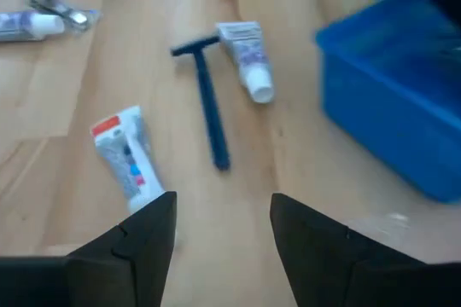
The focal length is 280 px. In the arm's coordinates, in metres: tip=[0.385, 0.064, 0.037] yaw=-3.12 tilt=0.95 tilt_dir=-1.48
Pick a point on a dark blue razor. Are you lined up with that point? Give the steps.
Dark blue razor: pixel (207, 95)
Spot straight below the gripper: (231, 238)
Offset right in the picture ≈ -0.011 m
Offset up in the picture ≈ 0.100 m
Picture right, in the arm's axes = (cos(yaw), sin(yaw)) = (cos(-3.12), sin(-3.12)) = (-1.000, -0.022)
Picture up, in the arm's axes = (-sin(yaw), cos(yaw)) = (0.022, -1.000)
Move = offset right × picture right + offset up × picture up = -0.011 × (-1.000, -0.022) + 0.100 × (0.022, -1.000) = (0.013, -0.100) m
Target = tip + move = (0.385, 0.064) + (0.013, -0.100) = (0.398, -0.036) m
Distance to move = √(0.013² + (-0.100)²) = 0.101 m
Lined up (within 0.02 m)? 0.101 ≥ 0.02, so no
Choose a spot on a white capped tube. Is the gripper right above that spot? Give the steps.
White capped tube: pixel (246, 55)
Spot straight below the gripper: (231, 238)
Offset right in the picture ≈ 0.018 m
Offset up in the picture ≈ 0.124 m
Picture right, in the arm's axes = (cos(yaw), sin(yaw)) = (cos(-3.12), sin(-3.12)) = (-1.000, -0.022)
Picture up, in the arm's axes = (-sin(yaw), cos(yaw)) = (0.022, -1.000)
Move = offset right × picture right + offset up × picture up = 0.018 × (-1.000, -0.022) + 0.124 × (0.022, -1.000) = (-0.015, -0.124) m
Target = tip + move = (0.385, 0.064) + (-0.015, -0.124) = (0.370, -0.060) m
Distance to move = √((-0.015)² + (-0.124)²) = 0.125 m
Lined up (within 0.02 m)? 0.125 ≥ 0.02, so no
